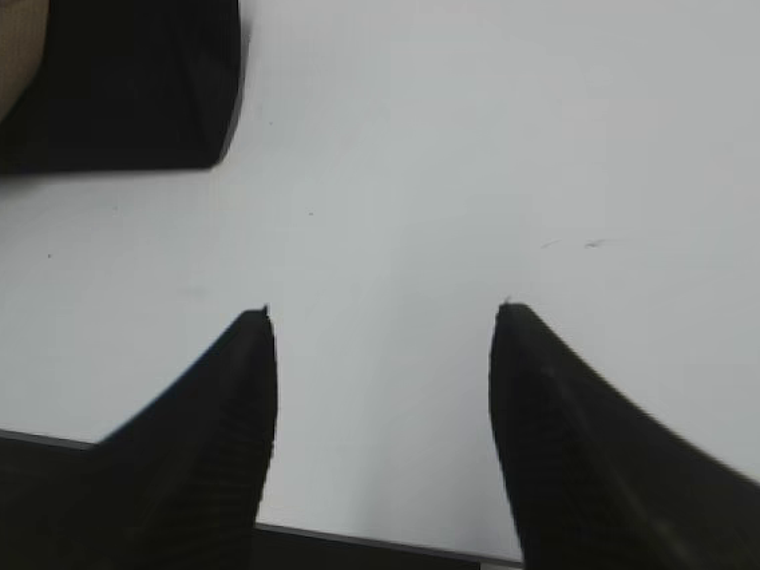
**Work out how much the end effector should move sideways and vertically to point at the bag at <103, 34>. (Unit: cm)**
left 14.2; up 2.1

**How far ahead along the tool axis is the bag at <103, 34> from the TCP? (Unit: cm) Digits only.**
25.8

